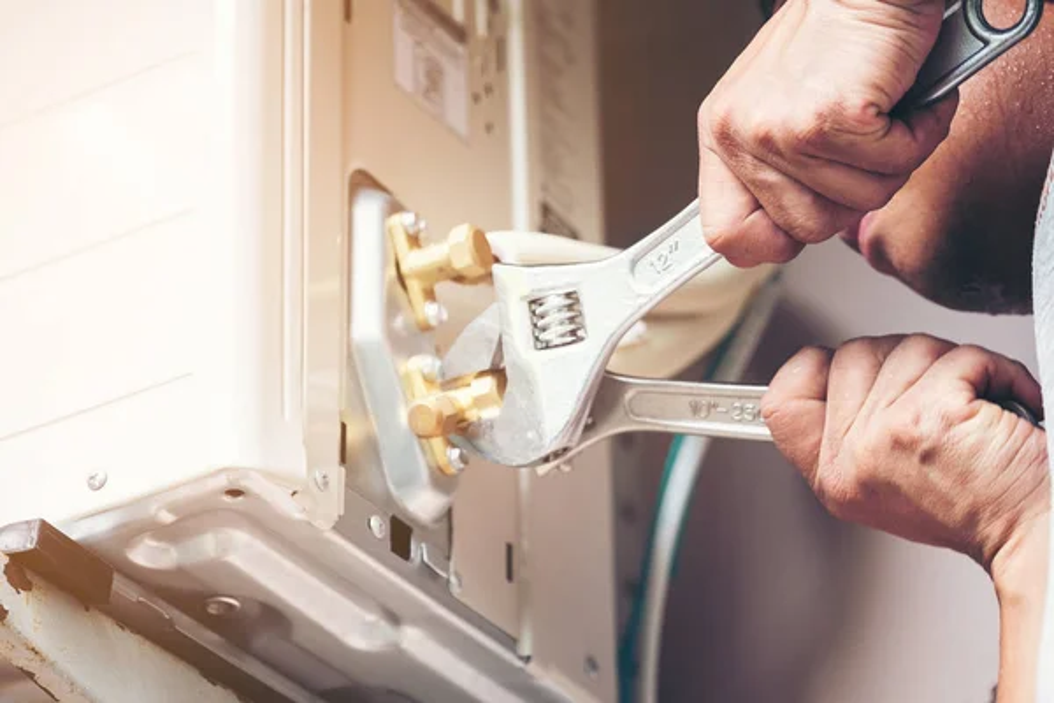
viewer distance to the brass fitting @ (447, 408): 85 cm
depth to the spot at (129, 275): 82 cm
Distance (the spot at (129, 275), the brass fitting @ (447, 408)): 14 cm
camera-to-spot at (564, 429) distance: 83 cm
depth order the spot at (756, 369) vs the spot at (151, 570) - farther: The spot at (756, 369)
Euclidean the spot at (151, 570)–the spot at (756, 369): 40 cm
